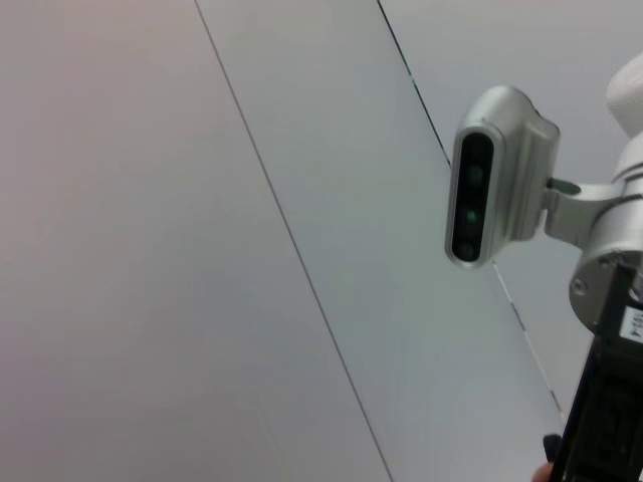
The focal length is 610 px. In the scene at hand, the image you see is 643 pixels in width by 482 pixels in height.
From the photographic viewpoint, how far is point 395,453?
0.57 meters

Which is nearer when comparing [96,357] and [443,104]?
[96,357]

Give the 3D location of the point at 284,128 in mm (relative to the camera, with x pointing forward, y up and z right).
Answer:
(632, 120, -31)

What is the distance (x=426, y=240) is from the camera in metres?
0.76

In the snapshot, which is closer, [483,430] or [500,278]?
[483,430]

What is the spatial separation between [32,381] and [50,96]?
0.20 meters

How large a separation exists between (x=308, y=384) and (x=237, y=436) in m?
0.09

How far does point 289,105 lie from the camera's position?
2.139 feet

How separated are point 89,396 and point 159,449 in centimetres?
5.8

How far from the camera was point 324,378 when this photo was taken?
1.763 feet

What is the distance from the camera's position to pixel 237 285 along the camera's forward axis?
503 millimetres

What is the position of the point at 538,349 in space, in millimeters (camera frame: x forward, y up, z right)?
(871, -151, 315)

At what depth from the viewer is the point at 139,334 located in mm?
422

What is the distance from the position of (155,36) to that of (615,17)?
0.55 m

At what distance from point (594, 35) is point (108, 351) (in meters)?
0.68

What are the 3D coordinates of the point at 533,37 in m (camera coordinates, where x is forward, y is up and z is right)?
(0.793, 0.265, 0.281)

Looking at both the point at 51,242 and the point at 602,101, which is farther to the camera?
the point at 602,101

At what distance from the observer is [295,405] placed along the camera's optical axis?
502 millimetres

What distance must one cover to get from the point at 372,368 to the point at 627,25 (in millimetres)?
519

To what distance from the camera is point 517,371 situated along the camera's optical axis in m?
0.81

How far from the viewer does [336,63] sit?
75.7 centimetres

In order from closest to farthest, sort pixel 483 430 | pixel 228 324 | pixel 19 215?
pixel 19 215, pixel 228 324, pixel 483 430

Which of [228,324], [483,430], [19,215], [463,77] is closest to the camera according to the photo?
[19,215]
